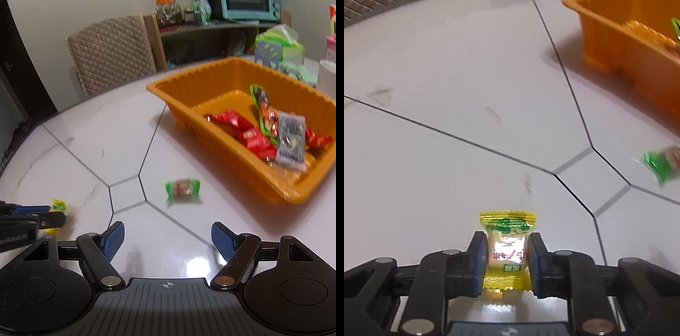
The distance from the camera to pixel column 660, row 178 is 23.7 cm.
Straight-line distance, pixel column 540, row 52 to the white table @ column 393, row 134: 18.4 cm.
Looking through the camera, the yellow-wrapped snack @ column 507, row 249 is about 15.4 cm away.
